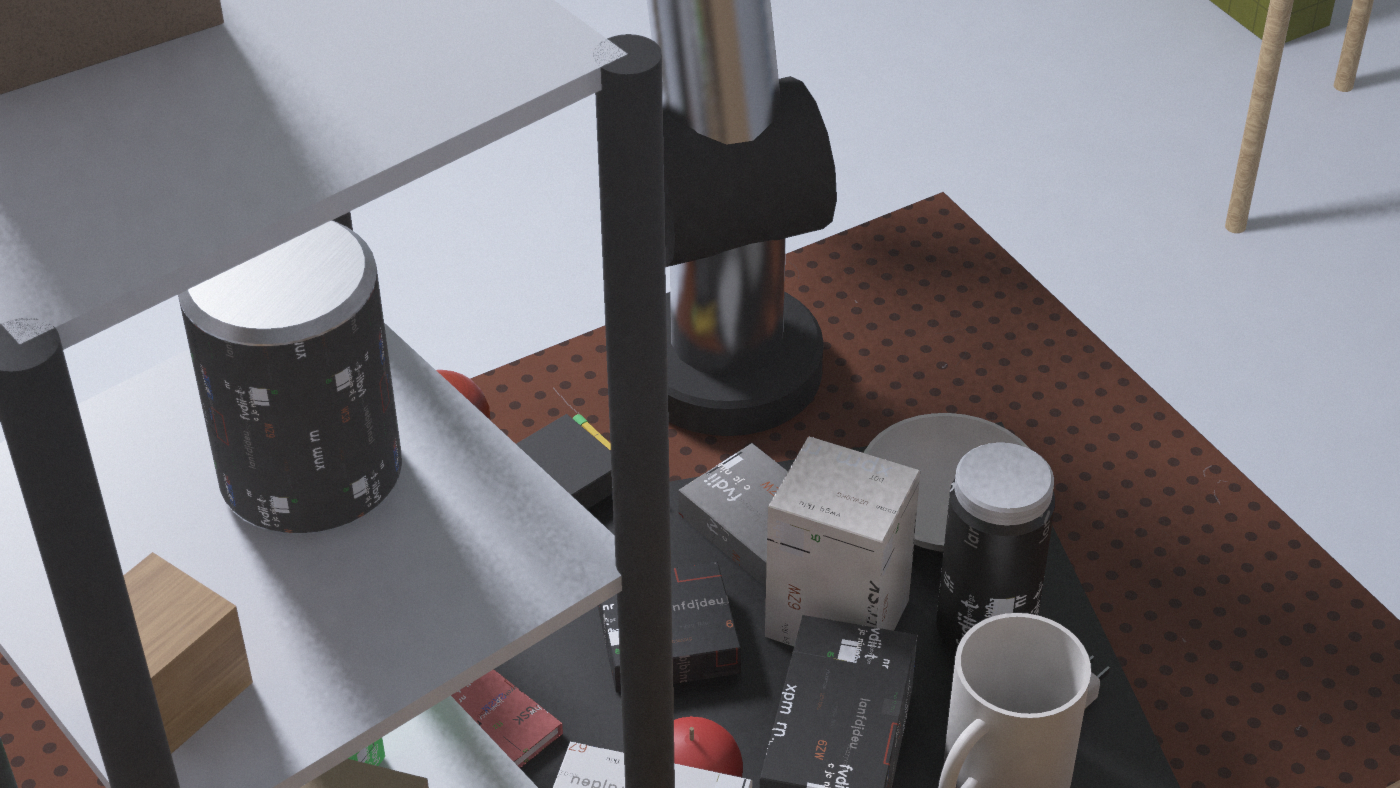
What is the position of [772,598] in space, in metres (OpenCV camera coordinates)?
(0.047, 0.132, 1.478)

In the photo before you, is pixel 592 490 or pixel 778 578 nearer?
pixel 778 578

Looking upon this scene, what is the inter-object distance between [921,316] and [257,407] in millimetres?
943

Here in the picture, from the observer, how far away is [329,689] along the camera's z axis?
85.3 cm

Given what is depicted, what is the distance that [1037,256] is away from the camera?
3063mm

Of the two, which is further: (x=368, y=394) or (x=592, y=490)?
(x=592, y=490)

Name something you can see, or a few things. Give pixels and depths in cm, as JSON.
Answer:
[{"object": "box", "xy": [840, 540], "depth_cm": 141.4}]

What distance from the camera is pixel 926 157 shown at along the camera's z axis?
3217mm

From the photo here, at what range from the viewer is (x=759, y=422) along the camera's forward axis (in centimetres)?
163.4

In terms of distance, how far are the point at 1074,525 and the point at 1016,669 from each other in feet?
0.62

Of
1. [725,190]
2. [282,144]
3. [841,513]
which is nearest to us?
[282,144]

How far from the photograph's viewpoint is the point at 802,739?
4.511 ft

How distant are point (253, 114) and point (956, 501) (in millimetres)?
784

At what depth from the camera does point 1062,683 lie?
1.41 m

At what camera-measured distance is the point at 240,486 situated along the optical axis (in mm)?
893

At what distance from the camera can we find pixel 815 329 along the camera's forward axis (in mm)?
1673

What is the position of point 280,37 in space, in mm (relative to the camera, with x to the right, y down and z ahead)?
(-135, -114, 737)

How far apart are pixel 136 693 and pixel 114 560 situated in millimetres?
57
